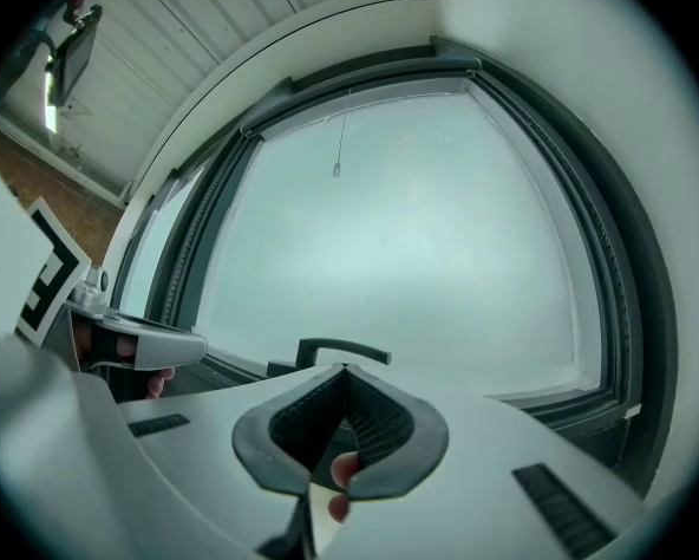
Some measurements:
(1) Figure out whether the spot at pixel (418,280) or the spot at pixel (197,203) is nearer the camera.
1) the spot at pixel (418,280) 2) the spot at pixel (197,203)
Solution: 1) the spot at pixel (418,280)
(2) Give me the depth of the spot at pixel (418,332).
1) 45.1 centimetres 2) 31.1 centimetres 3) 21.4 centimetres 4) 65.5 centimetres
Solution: 3) 21.4 centimetres
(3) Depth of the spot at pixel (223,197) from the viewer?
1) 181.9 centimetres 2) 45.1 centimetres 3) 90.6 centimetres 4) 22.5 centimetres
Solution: 2) 45.1 centimetres
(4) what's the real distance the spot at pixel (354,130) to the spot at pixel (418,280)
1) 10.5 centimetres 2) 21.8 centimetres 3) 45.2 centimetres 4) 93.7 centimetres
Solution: 3) 45.2 centimetres
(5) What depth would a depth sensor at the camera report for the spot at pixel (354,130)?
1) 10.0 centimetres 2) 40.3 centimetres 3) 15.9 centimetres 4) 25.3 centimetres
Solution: 2) 40.3 centimetres
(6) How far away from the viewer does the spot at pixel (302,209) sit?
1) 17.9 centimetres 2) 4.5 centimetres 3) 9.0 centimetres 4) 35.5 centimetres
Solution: 4) 35.5 centimetres
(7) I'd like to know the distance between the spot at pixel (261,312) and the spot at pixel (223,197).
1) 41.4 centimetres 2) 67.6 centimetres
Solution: 1) 41.4 centimetres
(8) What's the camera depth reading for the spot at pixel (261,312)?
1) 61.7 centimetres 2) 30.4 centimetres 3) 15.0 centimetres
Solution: 2) 30.4 centimetres
